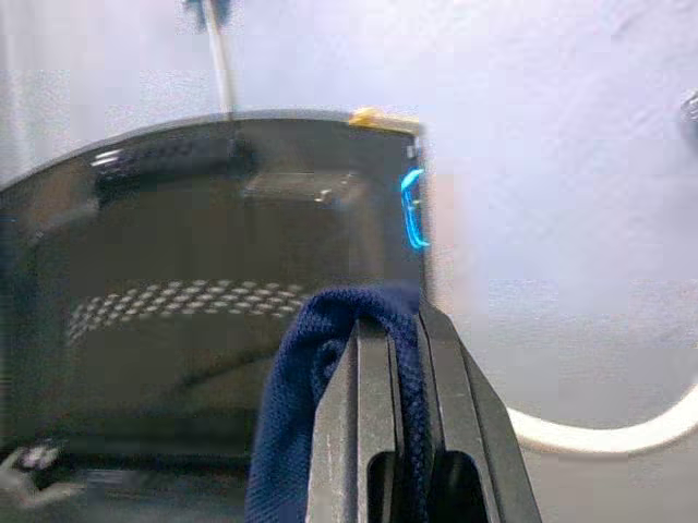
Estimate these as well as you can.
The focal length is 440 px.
Relative to the camera, the spot at <44, 470> is deeper than the spot at <477, 400> by 0.35 meters.
The spot at <404, 488> appears at a camera distance of 0.07 meters.
From where the picture was taken, the spot at <228, 274> is about 0.38 meters away.
The z-distance from the camera to the spot at <289, 429> is 0.10 meters.
The spot at <44, 470> and the spot at <228, 274> sit about 0.27 meters from each other.
Of the spot at <295, 403> and the spot at <236, 311>, the camera is closer to the spot at <295, 403>.
The vector from the spot at <295, 403> to the spot at <404, 488> has a length of 0.04 meters.
